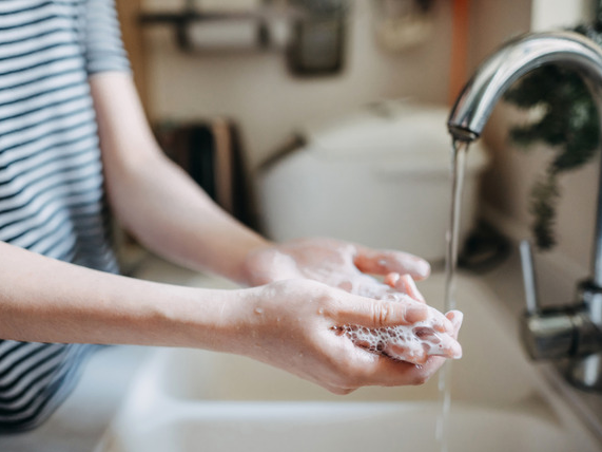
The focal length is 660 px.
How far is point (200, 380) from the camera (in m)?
0.736
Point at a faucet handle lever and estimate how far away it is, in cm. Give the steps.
Location: (528, 278)
Opposite edges: (524, 240), (532, 314)
Apparent size = sqrt((532 - 524)^2 + (314 - 240)^2) = 74 px
Real size ≈ 6.5 cm
Distance = focal length * real size / apparent size = 660 * 6.5 / 74 = 58.0 cm
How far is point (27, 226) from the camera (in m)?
0.527
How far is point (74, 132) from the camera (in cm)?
59.8
